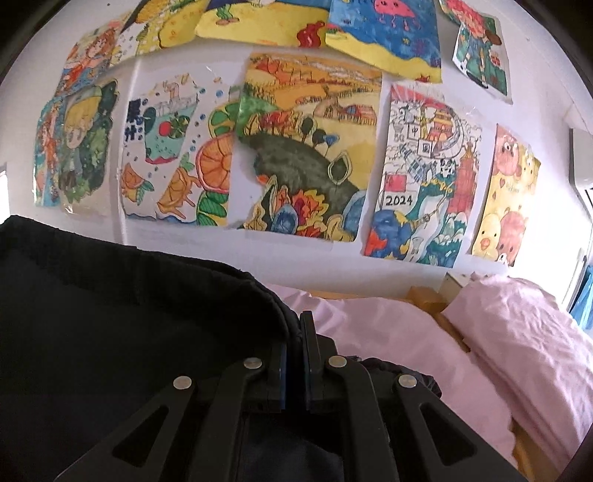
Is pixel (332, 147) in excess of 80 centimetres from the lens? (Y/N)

N

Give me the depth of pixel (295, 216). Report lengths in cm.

42.8 centimetres

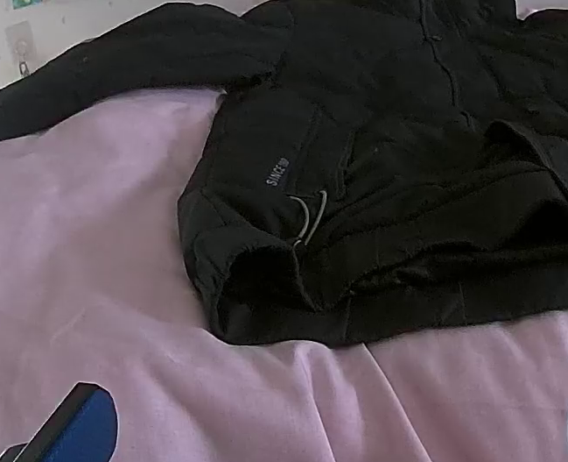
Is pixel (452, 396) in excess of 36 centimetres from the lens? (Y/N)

N

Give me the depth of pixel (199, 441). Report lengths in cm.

18.7 centimetres

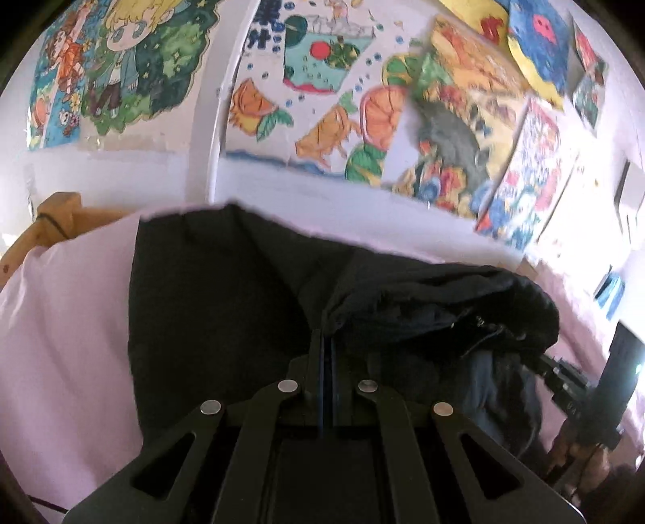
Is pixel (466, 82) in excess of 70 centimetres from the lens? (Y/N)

N

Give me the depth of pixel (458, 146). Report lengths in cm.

35.8 centimetres

